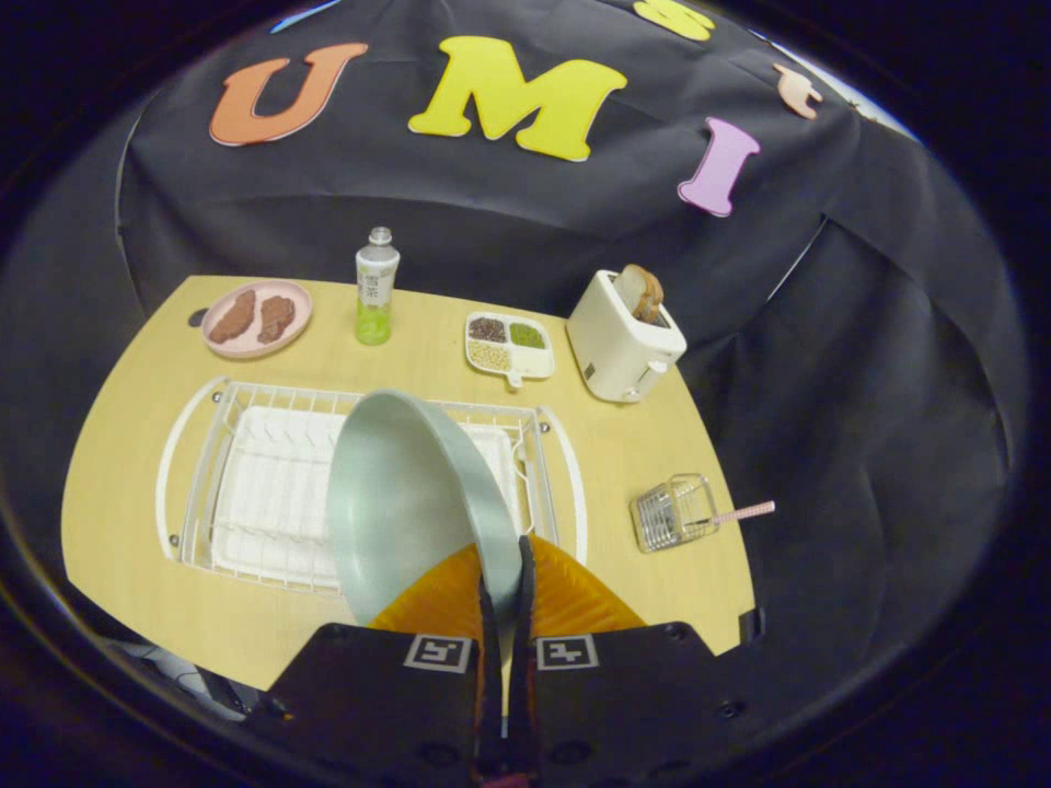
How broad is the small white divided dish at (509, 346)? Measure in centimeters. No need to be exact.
Roughly 16 centimeters.
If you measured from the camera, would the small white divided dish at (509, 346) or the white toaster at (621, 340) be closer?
The white toaster is nearer.
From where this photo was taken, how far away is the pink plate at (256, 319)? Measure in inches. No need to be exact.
About 19 inches.
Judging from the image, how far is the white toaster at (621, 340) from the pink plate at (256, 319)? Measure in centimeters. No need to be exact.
About 63 centimeters.
